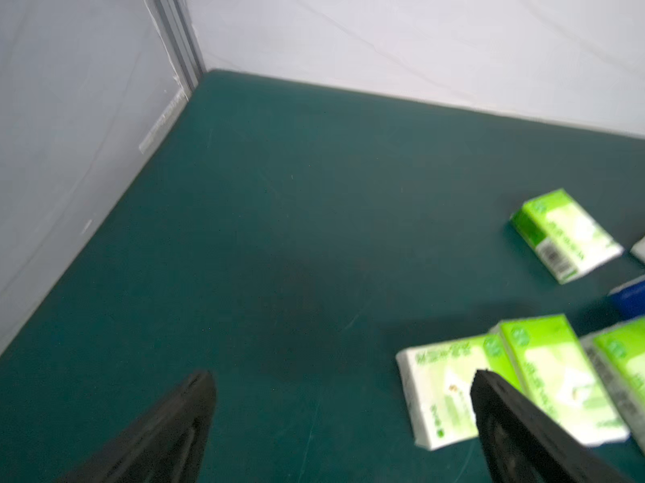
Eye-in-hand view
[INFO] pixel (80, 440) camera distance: 18.9 centimetres
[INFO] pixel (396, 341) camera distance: 21.0 centimetres
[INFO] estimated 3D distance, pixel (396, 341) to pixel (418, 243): 9.0 centimetres
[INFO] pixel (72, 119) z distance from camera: 28.8 centimetres
